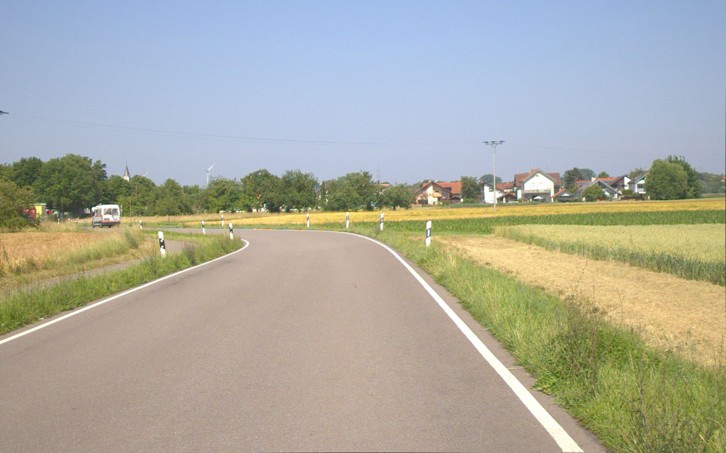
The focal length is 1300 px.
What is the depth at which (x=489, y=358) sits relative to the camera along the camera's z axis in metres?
12.8

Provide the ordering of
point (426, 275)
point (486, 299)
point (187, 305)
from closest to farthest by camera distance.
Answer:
1. point (486, 299)
2. point (187, 305)
3. point (426, 275)

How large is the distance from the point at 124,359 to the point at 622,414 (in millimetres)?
5933

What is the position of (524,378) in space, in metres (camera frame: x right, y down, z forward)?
(1.43, 1.35, 11.28)

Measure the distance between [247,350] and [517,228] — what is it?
58085 millimetres

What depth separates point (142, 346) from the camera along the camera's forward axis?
14418 mm

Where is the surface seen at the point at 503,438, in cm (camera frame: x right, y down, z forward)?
(93, 141, 848)

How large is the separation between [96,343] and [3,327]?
6.97 ft

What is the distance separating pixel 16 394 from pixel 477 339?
5.51m

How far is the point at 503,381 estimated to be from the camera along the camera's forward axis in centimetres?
1117

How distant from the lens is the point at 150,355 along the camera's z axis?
1333 cm

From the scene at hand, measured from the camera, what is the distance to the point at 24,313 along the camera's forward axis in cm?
1778

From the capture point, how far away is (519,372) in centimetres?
1171

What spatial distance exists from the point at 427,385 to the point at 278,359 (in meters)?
2.18

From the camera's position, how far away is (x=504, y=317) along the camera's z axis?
15341mm

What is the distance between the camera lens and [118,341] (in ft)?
49.6

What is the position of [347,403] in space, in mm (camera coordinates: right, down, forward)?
(-100, 1384, 9909)

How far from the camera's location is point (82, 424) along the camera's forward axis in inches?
359

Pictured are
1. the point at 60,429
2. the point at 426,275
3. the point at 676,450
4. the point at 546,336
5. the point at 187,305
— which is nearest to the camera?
the point at 676,450

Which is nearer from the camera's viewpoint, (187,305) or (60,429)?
(60,429)

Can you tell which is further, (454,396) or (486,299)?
(486,299)

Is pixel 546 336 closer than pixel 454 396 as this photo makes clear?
No

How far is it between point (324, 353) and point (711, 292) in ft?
51.8
